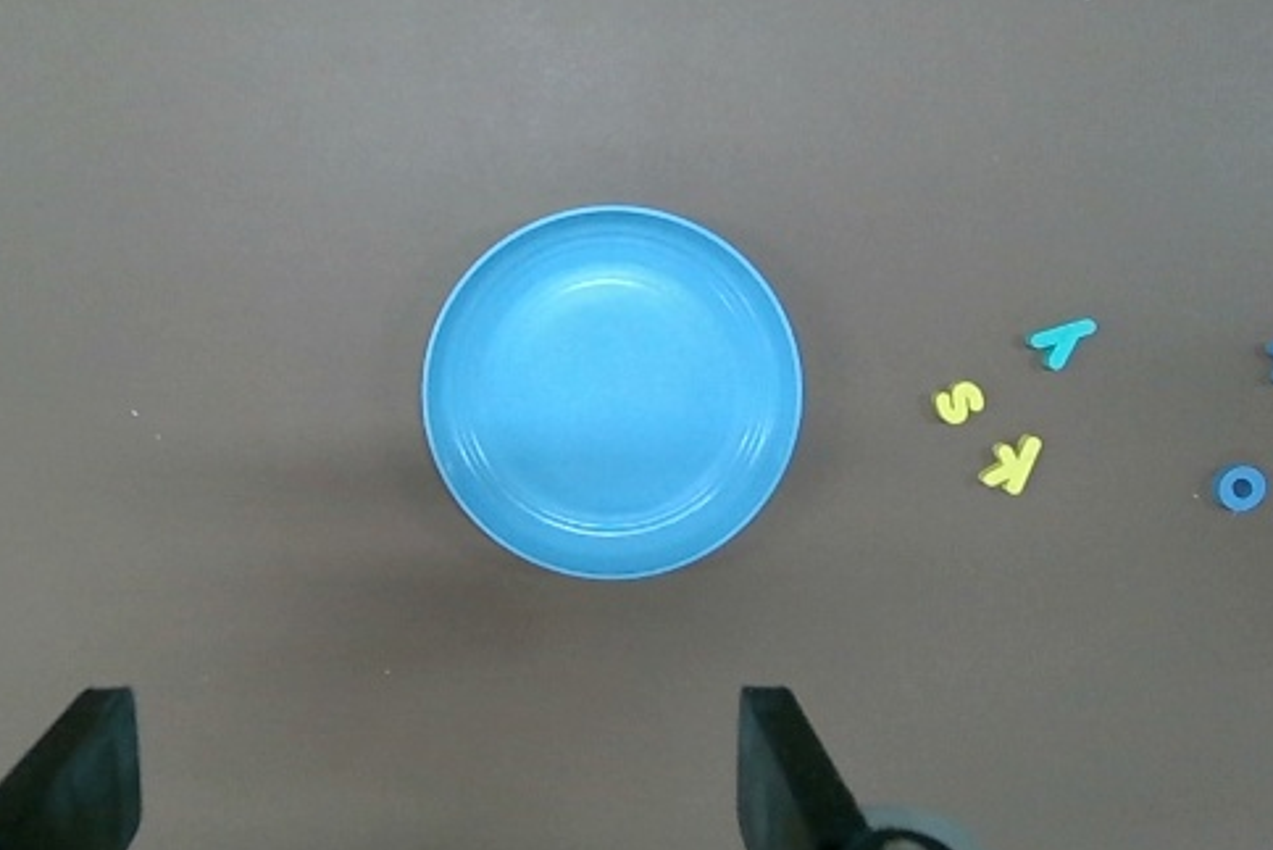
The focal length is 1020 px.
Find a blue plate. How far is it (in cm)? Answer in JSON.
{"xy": [611, 380], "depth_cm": 54.9}
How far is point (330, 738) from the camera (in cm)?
57.8
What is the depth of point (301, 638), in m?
0.57
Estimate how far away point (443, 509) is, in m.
0.56
